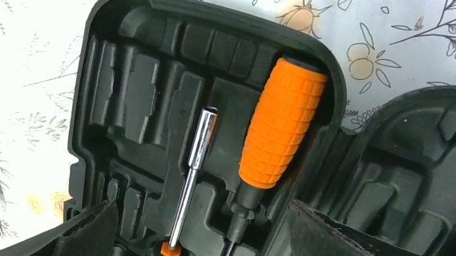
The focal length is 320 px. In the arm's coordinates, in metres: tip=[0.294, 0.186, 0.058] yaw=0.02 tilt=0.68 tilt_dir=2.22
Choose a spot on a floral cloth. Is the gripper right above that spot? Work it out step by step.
Floral cloth: at (387, 23)
Where the gripper would land: (224, 184)
Error right in the picture ≈ 0.068 m
Error up in the picture ≈ 0.081 m
Picture right, in the arm's axes = (cos(yaw), sin(yaw)) = (cos(0.02), sin(0.02)) = (1.000, 0.020)
Picture up, in the arm's axes = (-sin(yaw), cos(yaw)) = (-0.020, 1.000)
Move = error right × picture right + error up × picture up = 0.068 × (1.000, 0.020) + 0.081 × (-0.020, 1.000) = (0.066, 0.082) m
New position = tip + move = (0.294, 0.186) + (0.066, 0.082) = (0.360, 0.268) m
Distance to move = √(0.066² + 0.082²) = 0.105 m
Lined up (within 0.02 m)? 0.105 ≥ 0.02, so no
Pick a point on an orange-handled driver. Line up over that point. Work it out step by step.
Orange-handled driver: at (289, 100)
Where the gripper would land: (224, 184)
Error right in the picture ≈ 0.034 m
Error up in the picture ≈ 0.049 m
Picture right, in the arm's axes = (cos(yaw), sin(yaw)) = (cos(0.02), sin(0.02)) = (1.000, 0.020)
Picture up, in the arm's axes = (-sin(yaw), cos(yaw)) = (-0.020, 1.000)
Move = error right × picture right + error up × picture up = 0.034 × (1.000, 0.020) + 0.049 × (-0.020, 1.000) = (0.033, 0.050) m
New position = tip + move = (0.294, 0.186) + (0.033, 0.050) = (0.327, 0.236) m
Distance to move = √(0.033² + 0.050²) = 0.060 m
Lined up before moving (within 0.02 m)? 0.060 ≥ 0.02, so no
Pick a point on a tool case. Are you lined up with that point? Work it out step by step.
Tool case: at (164, 56)
Where the gripper would land: (224, 184)
Error right in the picture ≈ -0.037 m
Error up in the picture ≈ 0.067 m
Picture right, in the arm's axes = (cos(yaw), sin(yaw)) = (cos(0.02), sin(0.02)) = (1.000, 0.020)
Picture up, in the arm's axes = (-sin(yaw), cos(yaw)) = (-0.020, 1.000)
Move = error right × picture right + error up × picture up = -0.037 × (1.000, 0.020) + 0.067 × (-0.020, 1.000) = (-0.038, 0.066) m
New position = tip + move = (0.294, 0.186) + (-0.038, 0.066) = (0.256, 0.252) m
Distance to move = √((-0.038)² + 0.066²) = 0.076 m
Lined up (within 0.02 m)? 0.076 ≥ 0.02, so no
